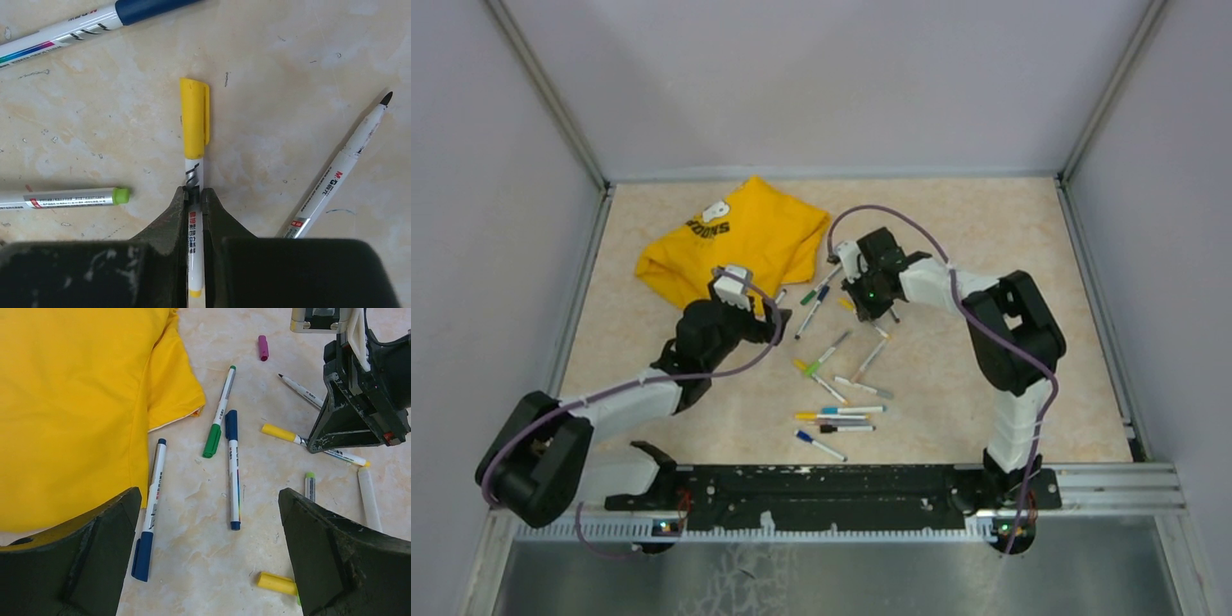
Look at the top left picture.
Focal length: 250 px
Taking 0.3 metres as the threshold, is the spot at [343, 31] beyond it from the camera? Answer: No.
Which is the far one, the spot at [21, 40] or the green-ended pen at pixel [64, 197]? Answer: The green-ended pen at pixel [64, 197].
How far would I have to move to get from the uncapped black-tipped pen at pixel [340, 167] to the spot at [61, 87] in a straight line? Answer: Approximately 0.157 metres.
